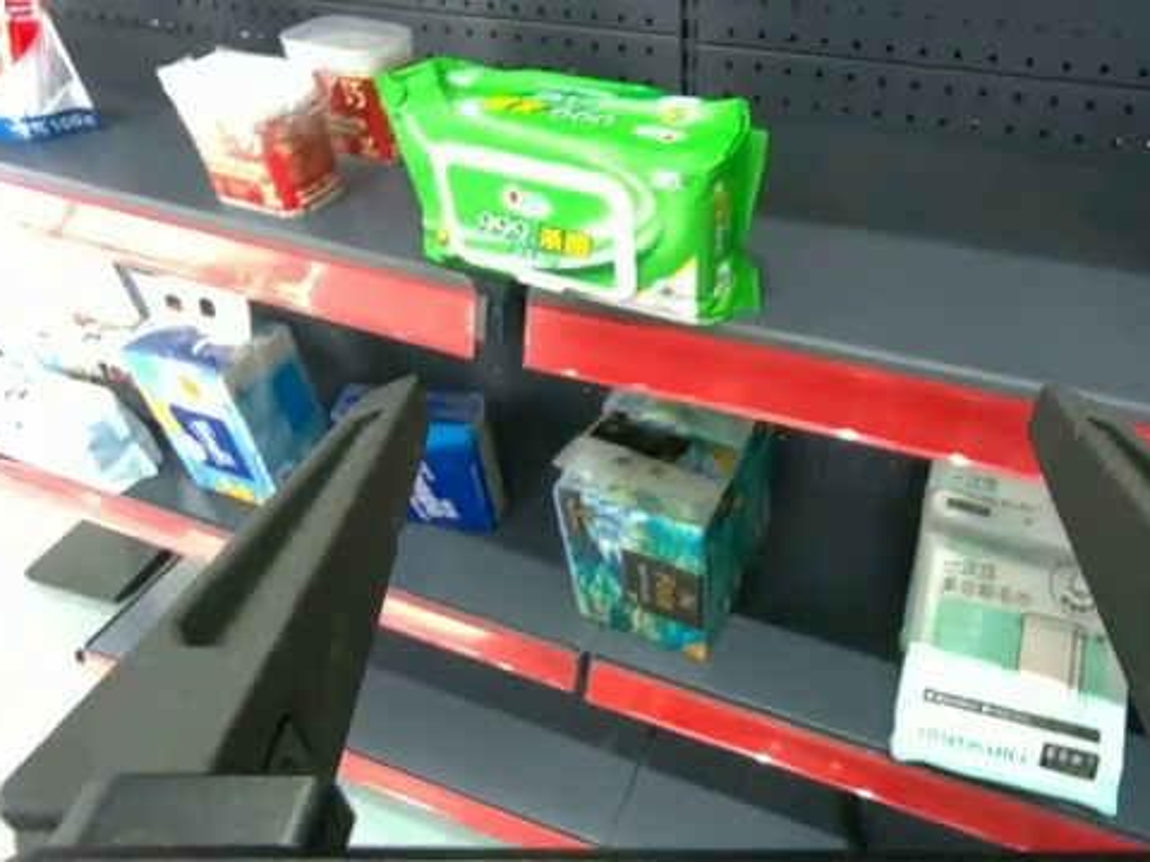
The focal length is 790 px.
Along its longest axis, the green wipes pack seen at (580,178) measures 0.19 m.
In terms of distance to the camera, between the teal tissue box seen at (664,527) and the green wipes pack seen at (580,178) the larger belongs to the teal tissue box.
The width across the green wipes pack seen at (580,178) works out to 0.11 m.
